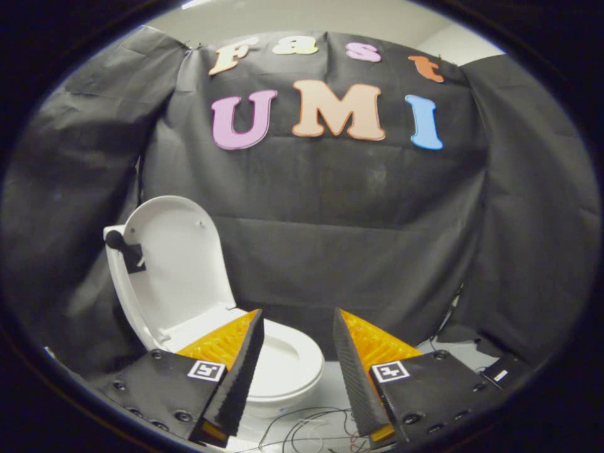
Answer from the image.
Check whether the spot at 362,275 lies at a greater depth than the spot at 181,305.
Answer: Yes
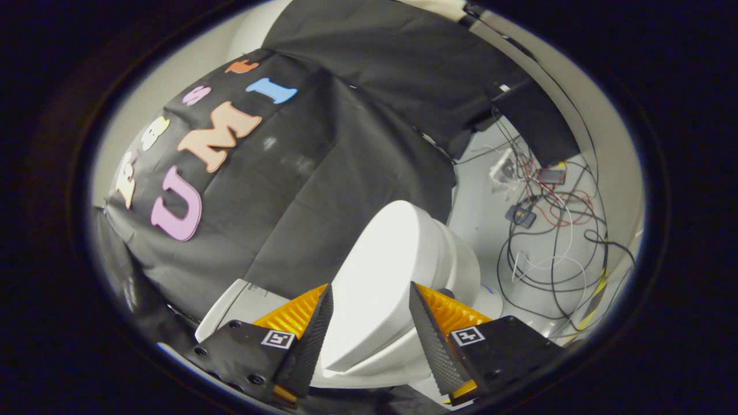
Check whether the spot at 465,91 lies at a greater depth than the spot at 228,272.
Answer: Yes
